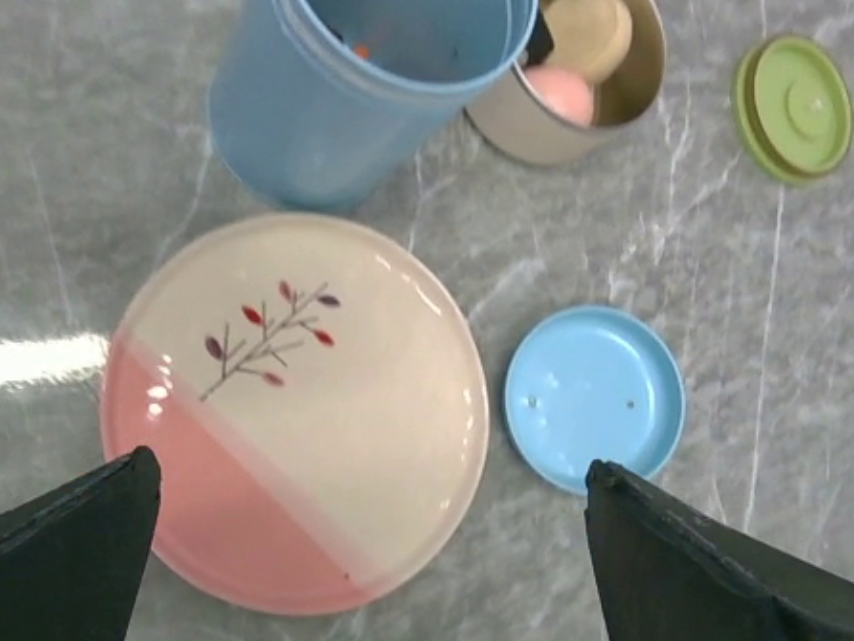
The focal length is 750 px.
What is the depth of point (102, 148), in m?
0.375
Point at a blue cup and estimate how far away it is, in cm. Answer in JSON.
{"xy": [378, 25], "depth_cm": 39.2}
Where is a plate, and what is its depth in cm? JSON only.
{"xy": [297, 372], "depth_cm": 39.9}
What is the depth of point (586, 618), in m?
0.469
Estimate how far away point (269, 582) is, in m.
0.382
